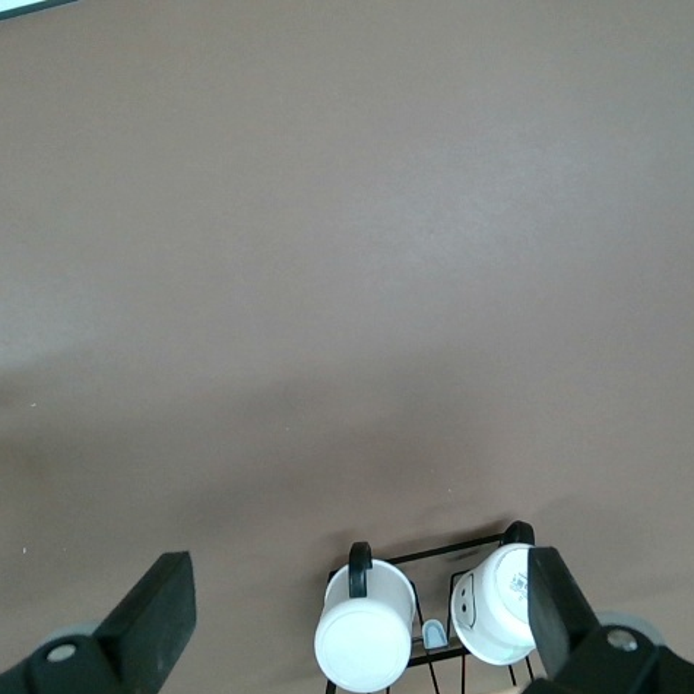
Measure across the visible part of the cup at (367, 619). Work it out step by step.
True span ≈ 7.9 cm
Endpoints: (323, 609), (411, 630)
Apparent span = √((411 − 323)² + (630 − 609)²) = 90 px
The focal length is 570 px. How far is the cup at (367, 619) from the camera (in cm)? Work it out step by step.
Depth = focal length × true span / apparent span = 570 × 7.9 / 90 = 50.0 cm
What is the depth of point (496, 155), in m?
0.559
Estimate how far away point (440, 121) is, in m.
0.556
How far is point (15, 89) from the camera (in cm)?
55.5
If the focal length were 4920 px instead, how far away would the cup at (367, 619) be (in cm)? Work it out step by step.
Depth = focal length × true span / apparent span = 4920 × 7.9 / 90 = 431.9 cm
